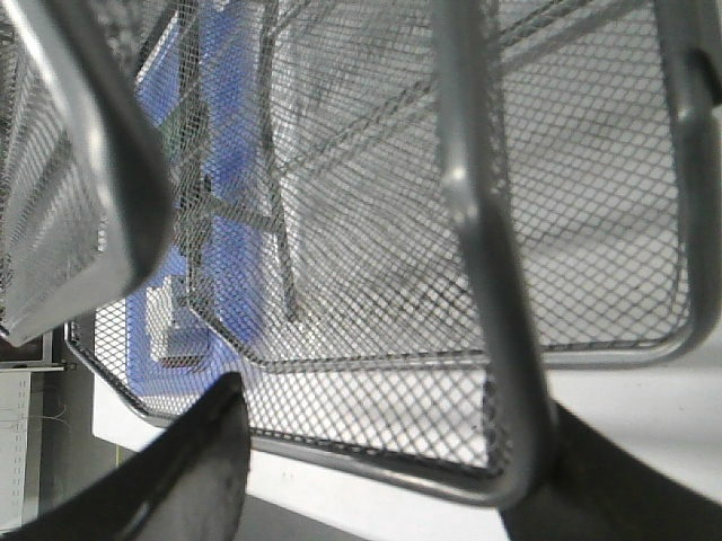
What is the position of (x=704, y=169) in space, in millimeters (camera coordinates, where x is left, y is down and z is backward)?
(-64, -16, -103)

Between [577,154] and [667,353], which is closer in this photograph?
[667,353]

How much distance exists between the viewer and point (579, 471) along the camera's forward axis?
0.07 m

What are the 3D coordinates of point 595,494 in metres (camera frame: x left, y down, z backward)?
(-0.026, 0.026, -0.062)

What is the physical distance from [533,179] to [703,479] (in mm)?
111

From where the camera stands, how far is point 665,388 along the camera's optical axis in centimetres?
16.9

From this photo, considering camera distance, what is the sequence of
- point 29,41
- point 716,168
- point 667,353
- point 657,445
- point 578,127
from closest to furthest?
1. point 29,41
2. point 716,168
3. point 667,353
4. point 657,445
5. point 578,127

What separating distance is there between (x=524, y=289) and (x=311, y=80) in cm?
28.1

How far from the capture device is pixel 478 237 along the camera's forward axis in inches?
2.37

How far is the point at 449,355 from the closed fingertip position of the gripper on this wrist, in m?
0.08

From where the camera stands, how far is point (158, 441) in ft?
0.26

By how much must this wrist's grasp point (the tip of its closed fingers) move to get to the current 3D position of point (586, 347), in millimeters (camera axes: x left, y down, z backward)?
(-55, -9, -26)

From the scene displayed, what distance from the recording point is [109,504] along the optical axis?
2.56 inches

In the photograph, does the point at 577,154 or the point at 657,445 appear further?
the point at 577,154

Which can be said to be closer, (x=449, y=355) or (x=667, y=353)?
(x=667, y=353)

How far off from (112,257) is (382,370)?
16.4 centimetres

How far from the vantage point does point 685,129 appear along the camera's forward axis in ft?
0.33

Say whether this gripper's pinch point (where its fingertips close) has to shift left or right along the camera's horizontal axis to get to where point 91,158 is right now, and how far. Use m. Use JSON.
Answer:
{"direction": "left", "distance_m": 0.027}

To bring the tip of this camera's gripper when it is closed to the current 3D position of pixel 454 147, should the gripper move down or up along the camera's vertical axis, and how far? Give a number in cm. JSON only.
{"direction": "up", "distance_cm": 4.4}

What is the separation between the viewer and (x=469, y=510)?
2.56 inches

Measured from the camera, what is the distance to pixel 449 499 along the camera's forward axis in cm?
6.7

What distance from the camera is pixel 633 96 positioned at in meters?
0.18

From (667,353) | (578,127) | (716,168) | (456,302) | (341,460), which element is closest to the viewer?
(341,460)

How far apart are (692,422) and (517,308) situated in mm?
133

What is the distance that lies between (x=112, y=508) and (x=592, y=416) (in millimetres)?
165

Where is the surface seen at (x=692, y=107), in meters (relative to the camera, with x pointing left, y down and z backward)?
(-0.059, -0.027, -0.099)

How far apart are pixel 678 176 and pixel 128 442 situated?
646 millimetres
